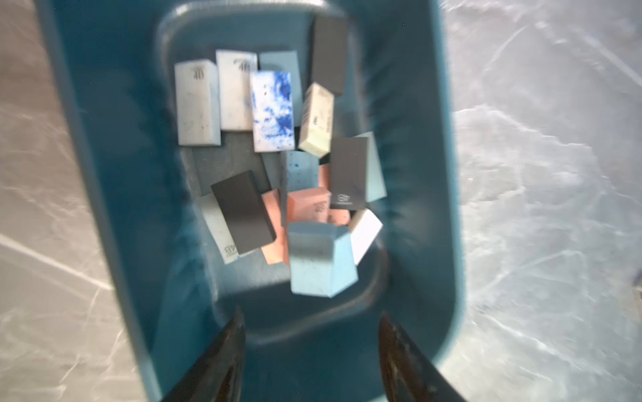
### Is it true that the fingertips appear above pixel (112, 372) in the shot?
yes

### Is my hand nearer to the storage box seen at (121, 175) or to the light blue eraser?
light blue eraser

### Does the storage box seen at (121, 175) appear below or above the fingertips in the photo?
above

